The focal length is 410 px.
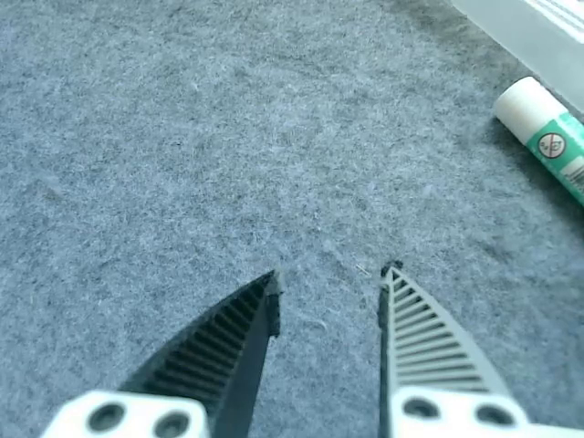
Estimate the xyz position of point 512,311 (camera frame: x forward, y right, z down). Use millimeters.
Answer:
(158, 83, 35)

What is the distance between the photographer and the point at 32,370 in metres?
0.178

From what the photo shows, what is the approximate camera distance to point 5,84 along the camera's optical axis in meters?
0.237

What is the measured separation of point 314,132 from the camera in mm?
197

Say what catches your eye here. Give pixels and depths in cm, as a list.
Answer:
- glue stick (547,137): 16.3 cm

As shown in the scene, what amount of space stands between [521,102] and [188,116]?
0.501 feet

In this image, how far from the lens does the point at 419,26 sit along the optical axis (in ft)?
0.685

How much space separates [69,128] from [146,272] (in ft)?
0.313

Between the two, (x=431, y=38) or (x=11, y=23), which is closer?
(x=431, y=38)

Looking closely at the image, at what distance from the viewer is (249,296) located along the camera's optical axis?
0.115 meters

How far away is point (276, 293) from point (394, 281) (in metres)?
0.037

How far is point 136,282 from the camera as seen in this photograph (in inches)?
7.25

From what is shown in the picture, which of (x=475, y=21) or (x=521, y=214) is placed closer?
(x=521, y=214)

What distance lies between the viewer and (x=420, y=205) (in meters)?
0.177

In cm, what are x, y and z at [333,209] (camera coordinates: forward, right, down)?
(18.2, 1.8, -0.5)

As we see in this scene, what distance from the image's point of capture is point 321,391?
158 millimetres

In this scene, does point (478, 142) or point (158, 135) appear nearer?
point (478, 142)

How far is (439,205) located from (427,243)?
18mm
